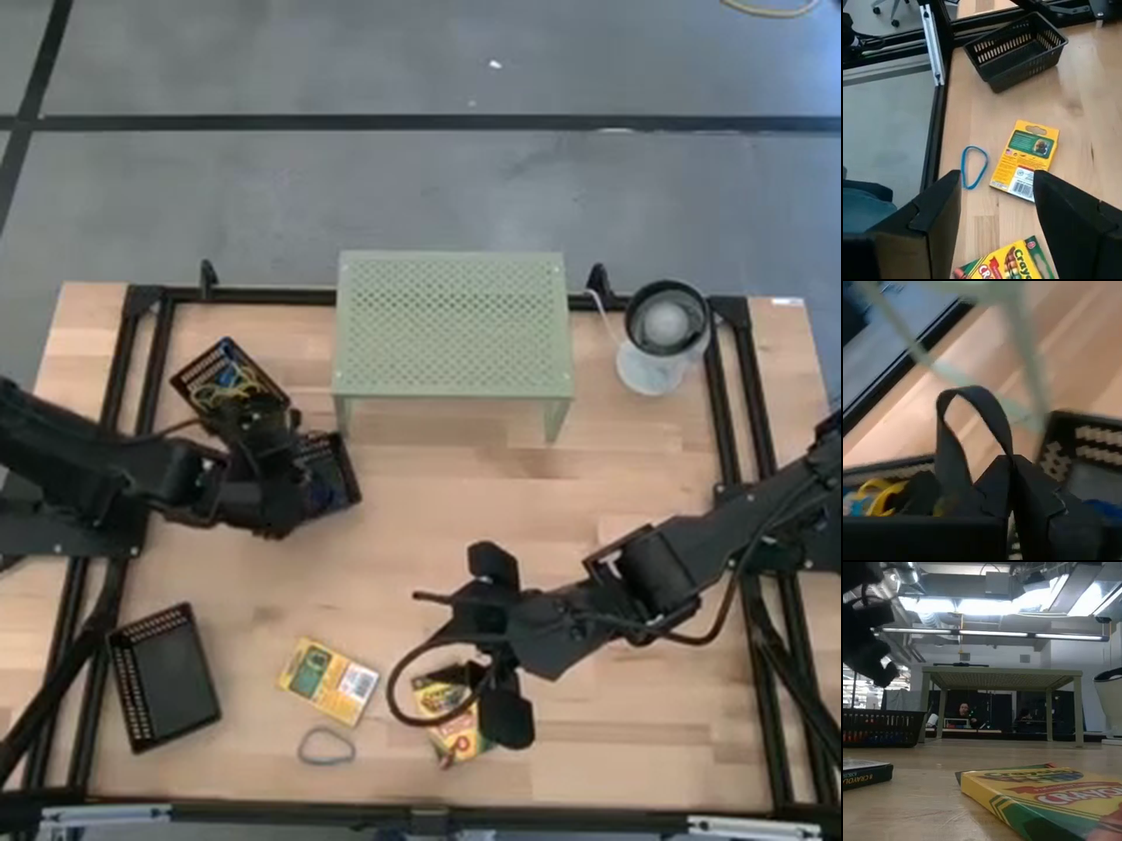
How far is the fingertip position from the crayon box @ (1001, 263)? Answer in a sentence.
Distance is 0.239 m.
